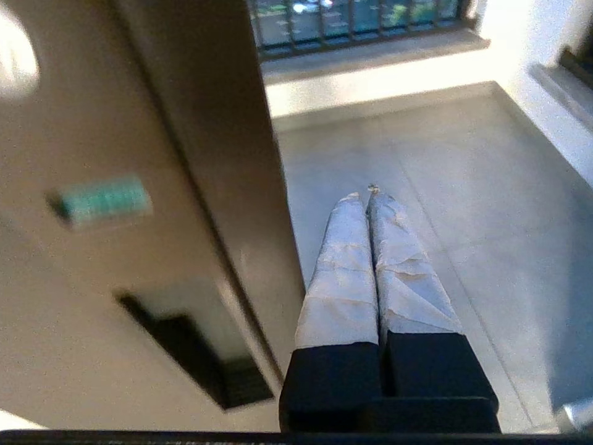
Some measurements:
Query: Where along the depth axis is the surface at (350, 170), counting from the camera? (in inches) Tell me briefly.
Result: Along the camera's viewing axis, the surface at (350, 170) is 63.8 inches out.
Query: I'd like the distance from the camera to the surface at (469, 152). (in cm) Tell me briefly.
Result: The distance from the camera to the surface at (469, 152) is 161.6 centimeters.
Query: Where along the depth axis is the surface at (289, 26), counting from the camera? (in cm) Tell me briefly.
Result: Relative to the camera, the surface at (289, 26) sits at a depth of 164.8 centimeters.
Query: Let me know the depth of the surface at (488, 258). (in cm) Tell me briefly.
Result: Along the camera's viewing axis, the surface at (488, 258) is 131.0 centimeters out.
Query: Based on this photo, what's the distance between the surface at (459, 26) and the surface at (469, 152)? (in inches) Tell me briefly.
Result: Taking depth into account, the surface at (459, 26) and the surface at (469, 152) are 24.5 inches apart.
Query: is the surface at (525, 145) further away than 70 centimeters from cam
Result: Yes
